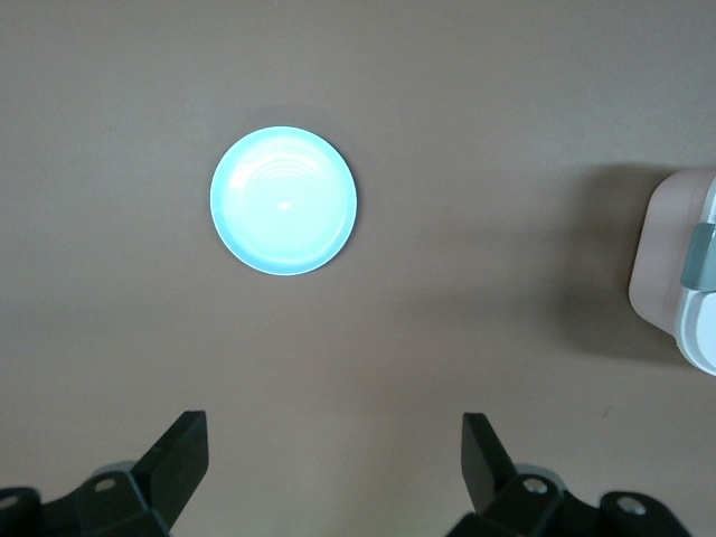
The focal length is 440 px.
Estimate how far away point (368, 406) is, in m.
0.614
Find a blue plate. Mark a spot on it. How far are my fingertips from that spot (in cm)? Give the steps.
Where the fingertips would meet: at (334, 437), depth ≈ 16.4 cm
Blue plate: at (284, 201), depth ≈ 55.6 cm
Ahead = object depth − fingertip depth = 55.6 − 16.4 = 39.2 cm
Right of the fingertips ≈ -8.8 cm
Down from the fingertips ≈ -15.4 cm
Straight-line distance = √(ahead² + right² + down²) = √(39.2² + (-8.8)² + (-15.4)²) = 43.0 cm
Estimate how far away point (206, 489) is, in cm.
64.5
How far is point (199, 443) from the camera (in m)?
0.148
